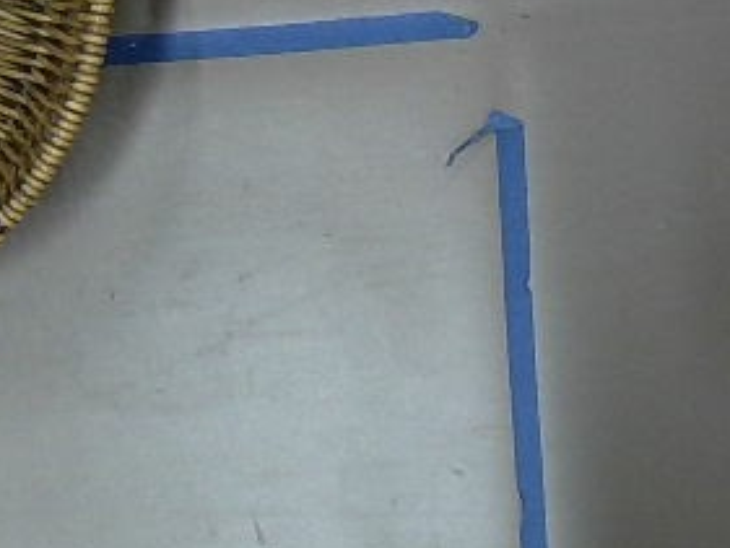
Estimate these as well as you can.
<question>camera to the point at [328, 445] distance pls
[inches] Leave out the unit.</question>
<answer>17.9</answer>
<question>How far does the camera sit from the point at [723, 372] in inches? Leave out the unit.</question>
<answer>16.8</answer>
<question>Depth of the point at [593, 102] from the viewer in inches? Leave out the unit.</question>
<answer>16.7</answer>
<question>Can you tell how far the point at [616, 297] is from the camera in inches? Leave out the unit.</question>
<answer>16.9</answer>
